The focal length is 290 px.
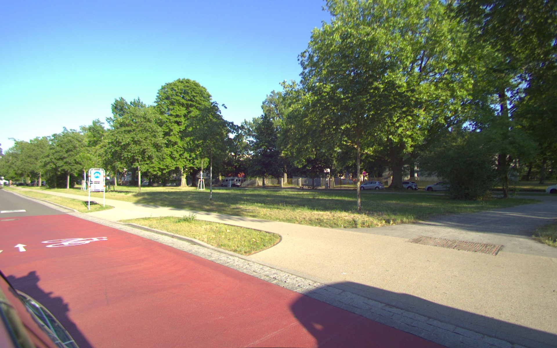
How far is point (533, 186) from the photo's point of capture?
37256 mm

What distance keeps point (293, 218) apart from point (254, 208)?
11.1 ft

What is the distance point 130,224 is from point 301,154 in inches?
849

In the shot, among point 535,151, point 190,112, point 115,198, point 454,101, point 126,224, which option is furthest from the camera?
point 190,112

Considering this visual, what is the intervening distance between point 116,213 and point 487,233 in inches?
569

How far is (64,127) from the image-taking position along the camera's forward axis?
45.7 meters

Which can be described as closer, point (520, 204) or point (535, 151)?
point (520, 204)

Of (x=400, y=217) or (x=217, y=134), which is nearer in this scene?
(x=400, y=217)

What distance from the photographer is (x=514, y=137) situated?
1861 centimetres

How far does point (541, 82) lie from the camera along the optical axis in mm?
7828

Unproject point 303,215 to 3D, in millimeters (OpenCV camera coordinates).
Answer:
(1062, 1505, 10530)

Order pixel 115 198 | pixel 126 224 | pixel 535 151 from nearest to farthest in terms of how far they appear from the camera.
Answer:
pixel 126 224
pixel 535 151
pixel 115 198

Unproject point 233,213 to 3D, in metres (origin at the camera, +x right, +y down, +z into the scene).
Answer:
(-1.77, 1.67, 12.42)

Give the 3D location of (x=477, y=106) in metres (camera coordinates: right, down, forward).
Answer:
(17.01, -5.42, 24.15)

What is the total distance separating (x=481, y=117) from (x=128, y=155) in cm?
2685

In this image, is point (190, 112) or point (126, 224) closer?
point (126, 224)

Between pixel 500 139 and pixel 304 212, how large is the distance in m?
13.6

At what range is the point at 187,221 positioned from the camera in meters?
10.2

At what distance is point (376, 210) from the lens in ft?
37.1

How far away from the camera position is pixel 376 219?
910 cm

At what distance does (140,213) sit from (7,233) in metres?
5.45

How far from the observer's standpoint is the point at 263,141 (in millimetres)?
43093

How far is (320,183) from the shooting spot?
201 ft
